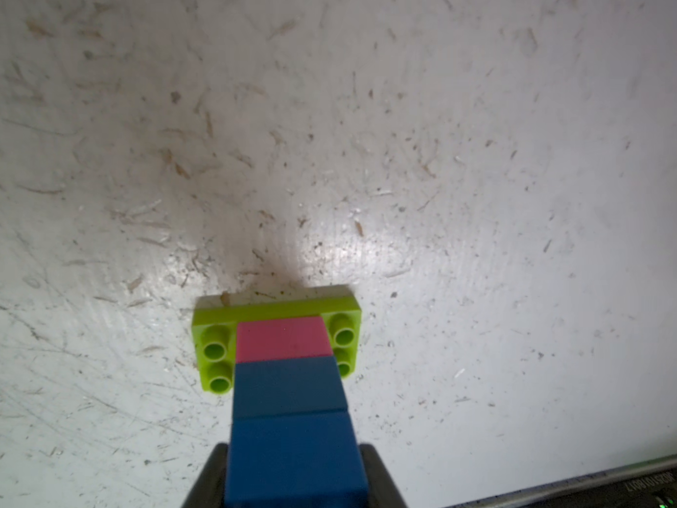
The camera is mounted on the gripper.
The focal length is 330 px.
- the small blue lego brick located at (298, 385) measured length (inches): 1.2
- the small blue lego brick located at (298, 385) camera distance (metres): 0.092
